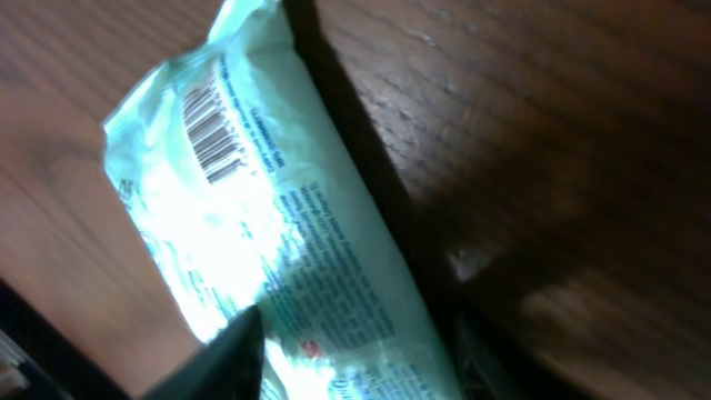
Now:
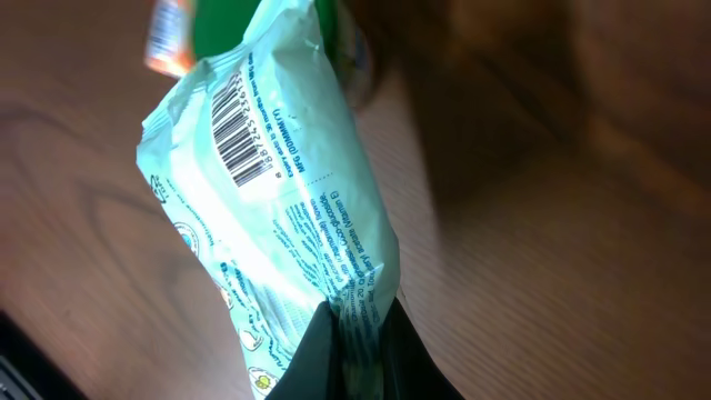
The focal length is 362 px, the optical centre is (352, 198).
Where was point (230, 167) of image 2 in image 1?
moved
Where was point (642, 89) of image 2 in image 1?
out of view
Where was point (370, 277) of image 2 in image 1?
moved
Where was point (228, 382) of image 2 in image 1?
[162, 327]
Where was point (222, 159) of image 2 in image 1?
moved
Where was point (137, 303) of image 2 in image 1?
[25, 218]
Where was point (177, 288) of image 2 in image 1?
[49, 190]
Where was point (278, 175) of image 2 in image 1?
moved
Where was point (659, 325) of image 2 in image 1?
out of view
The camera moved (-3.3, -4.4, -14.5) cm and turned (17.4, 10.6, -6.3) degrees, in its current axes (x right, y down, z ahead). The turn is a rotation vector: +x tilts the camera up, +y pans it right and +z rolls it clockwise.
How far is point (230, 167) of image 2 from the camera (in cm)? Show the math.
Same point in image 1: it moved, so can't triangulate
Depth by eye ≈ 8.5 cm
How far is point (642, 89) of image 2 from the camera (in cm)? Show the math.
Same point in image 1: out of view, so can't triangulate
Depth by eye ≈ 17.9 cm
